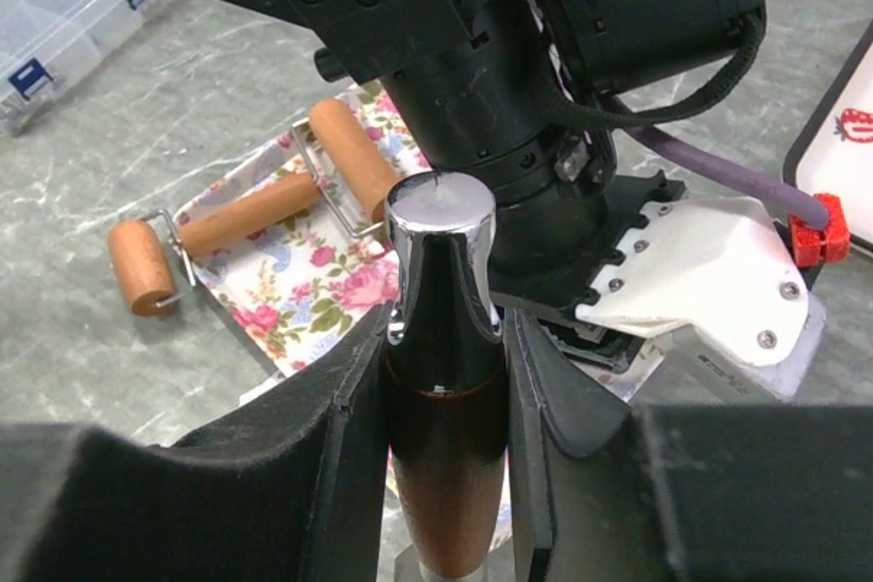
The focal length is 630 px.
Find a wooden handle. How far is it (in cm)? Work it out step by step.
Position in the image: (351, 150)
Opposite edges: (336, 170), (375, 145)
Size in pixels = sqrt((375 - 336)**2 + (170 - 145)**2) = 46 px
Actual size ~ 3.0 cm
Distance from the camera = focal length * actual size / size in pixels = 630 * 3.0 / 46 = 41.1 cm
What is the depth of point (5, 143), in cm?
48.9
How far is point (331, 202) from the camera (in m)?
0.421
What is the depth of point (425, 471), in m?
0.129
